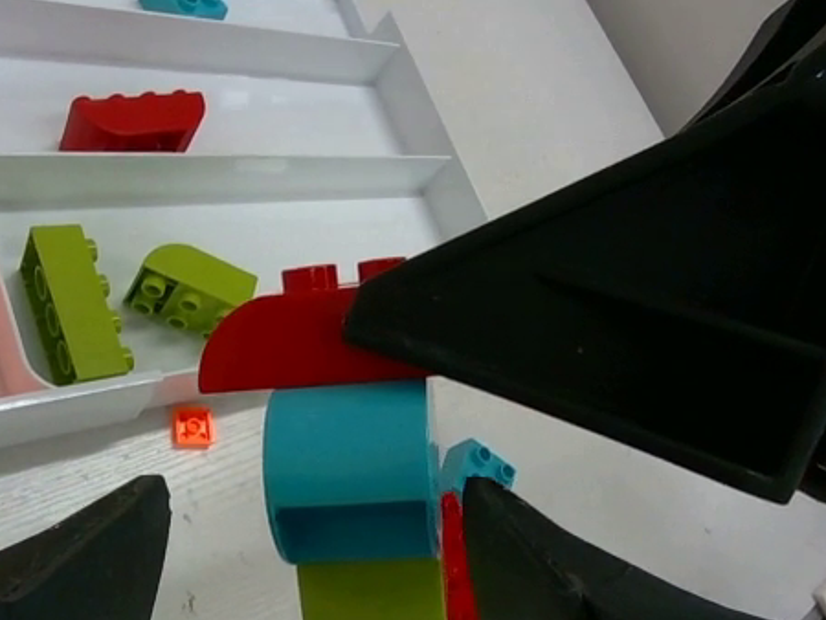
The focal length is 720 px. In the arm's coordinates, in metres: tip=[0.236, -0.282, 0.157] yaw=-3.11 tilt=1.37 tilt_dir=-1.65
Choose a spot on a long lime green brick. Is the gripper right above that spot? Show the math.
Long lime green brick: at (78, 325)
Spot straight below the gripper: (324, 491)
Offset right in the image ≈ -0.045 m
Offset up in the image ≈ 0.093 m
Image right, in the arm's axes = (cos(yaw), sin(yaw)) = (cos(-3.11), sin(-3.11)) = (-1.000, -0.032)
Image up, in the arm's axes = (-sin(yaw), cos(yaw)) = (0.032, -1.000)
Move = offset right · image right + offset up · image up = -0.045 · (-1.000, -0.032) + 0.093 · (0.032, -1.000) = (0.048, -0.092) m
New position = tip + move = (0.236, -0.282) + (0.048, -0.092) = (0.284, -0.374) m
Length of the move = √(0.048² + (-0.092)²) = 0.104 m
Lined up (within 0.02 m)? 0.104 ≥ 0.02, so no
